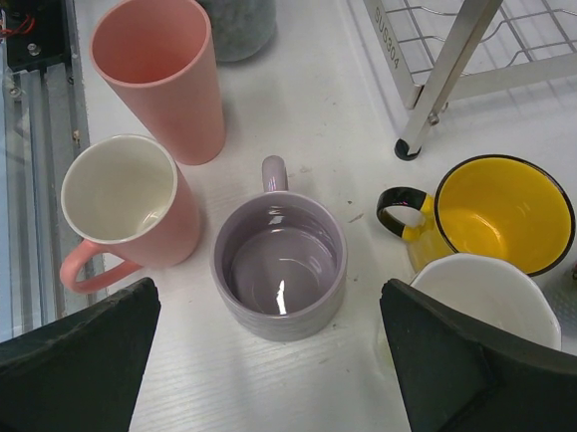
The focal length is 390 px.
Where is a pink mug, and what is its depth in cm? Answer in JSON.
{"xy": [129, 201], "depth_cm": 32.3}
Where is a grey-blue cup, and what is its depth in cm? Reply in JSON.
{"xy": [279, 251], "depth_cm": 33.5}
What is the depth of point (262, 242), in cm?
33.7
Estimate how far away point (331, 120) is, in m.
0.384
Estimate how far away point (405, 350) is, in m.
0.124
